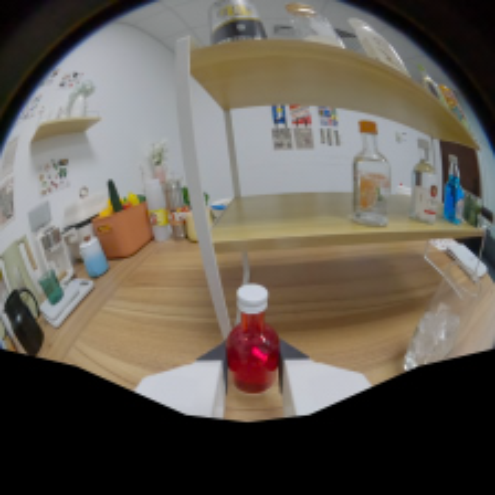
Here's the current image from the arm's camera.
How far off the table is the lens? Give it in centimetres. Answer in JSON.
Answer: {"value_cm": 21.5}
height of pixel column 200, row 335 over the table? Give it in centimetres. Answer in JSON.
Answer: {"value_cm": 0.0}
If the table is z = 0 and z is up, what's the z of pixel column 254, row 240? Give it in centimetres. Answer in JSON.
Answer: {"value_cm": 15.8}
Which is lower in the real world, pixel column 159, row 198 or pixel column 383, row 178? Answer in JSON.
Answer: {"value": "pixel column 159, row 198"}
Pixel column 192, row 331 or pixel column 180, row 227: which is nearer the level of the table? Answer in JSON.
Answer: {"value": "pixel column 192, row 331"}
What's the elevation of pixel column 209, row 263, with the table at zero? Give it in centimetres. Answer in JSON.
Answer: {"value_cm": 14.0}
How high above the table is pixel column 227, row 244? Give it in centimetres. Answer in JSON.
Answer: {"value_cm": 15.6}
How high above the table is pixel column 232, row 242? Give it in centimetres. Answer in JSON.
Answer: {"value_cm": 15.7}
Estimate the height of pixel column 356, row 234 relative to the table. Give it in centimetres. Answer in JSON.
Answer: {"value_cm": 15.8}
